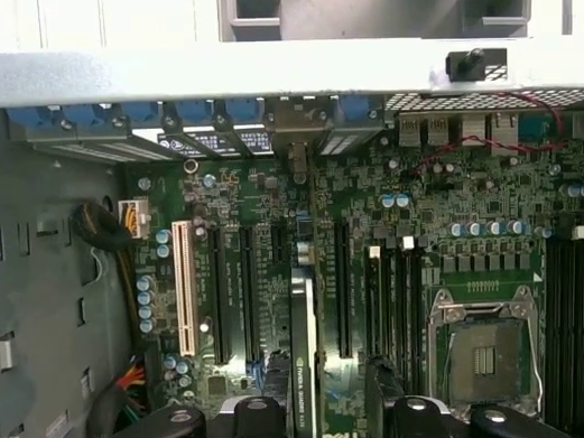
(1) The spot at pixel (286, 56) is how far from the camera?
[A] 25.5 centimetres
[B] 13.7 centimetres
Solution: [B] 13.7 centimetres
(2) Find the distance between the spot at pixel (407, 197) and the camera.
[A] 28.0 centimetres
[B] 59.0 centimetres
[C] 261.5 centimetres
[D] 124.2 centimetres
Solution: [A] 28.0 centimetres
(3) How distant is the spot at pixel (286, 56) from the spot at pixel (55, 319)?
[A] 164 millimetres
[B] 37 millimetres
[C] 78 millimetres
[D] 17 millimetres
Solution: [A] 164 millimetres
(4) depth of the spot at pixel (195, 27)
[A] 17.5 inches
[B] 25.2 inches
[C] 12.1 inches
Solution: [C] 12.1 inches
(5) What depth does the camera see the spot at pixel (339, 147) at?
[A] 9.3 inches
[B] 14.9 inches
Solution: [A] 9.3 inches
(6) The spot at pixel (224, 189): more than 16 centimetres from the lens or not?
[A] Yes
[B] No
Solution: [A] Yes
